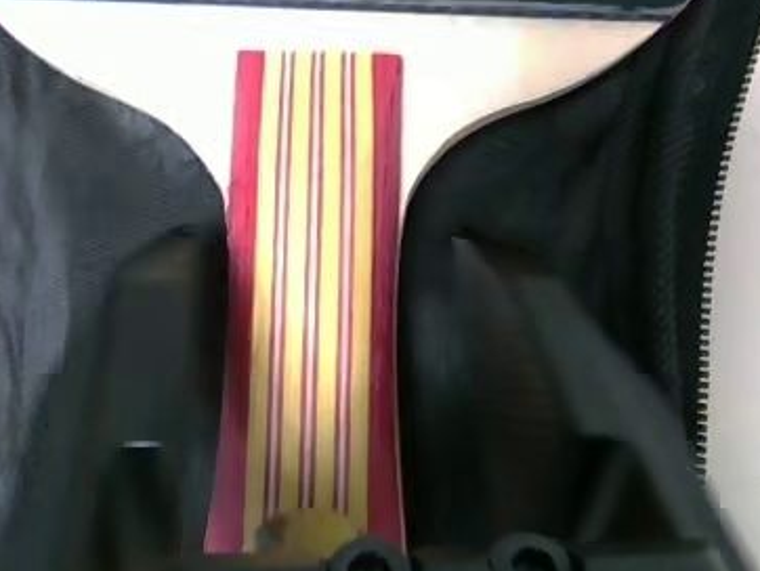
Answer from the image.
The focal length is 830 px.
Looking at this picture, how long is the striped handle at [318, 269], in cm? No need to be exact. around 7 centimetres
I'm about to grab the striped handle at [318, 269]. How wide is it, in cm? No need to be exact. around 2 centimetres
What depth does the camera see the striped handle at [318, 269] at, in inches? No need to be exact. around 5 inches
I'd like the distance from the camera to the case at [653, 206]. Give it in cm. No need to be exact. around 13 centimetres
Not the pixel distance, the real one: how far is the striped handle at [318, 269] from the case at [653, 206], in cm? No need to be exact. around 5 centimetres
